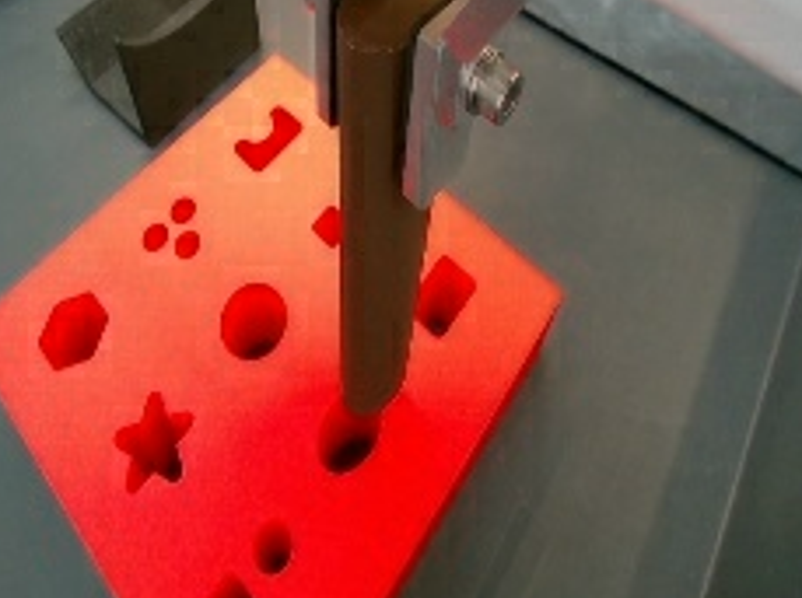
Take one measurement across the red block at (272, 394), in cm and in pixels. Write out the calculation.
Actual size ≈ 22.5 cm
Edges: (96, 218), (423, 545)
Size in the image = √((423 − 96)² + (545 − 218)²) = 462 px
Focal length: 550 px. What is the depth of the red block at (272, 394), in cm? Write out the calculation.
Distance = focal length × actual size ÷ size in the image = 550 × 22.5 ÷ 462 = 26.8 cm
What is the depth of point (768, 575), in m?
0.249
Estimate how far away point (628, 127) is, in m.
0.421
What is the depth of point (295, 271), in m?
0.303
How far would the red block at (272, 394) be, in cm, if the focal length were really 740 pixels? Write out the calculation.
Distance = focal length × actual size ÷ size in the image = 740 × 22.5 ÷ 462 = 36.0 cm
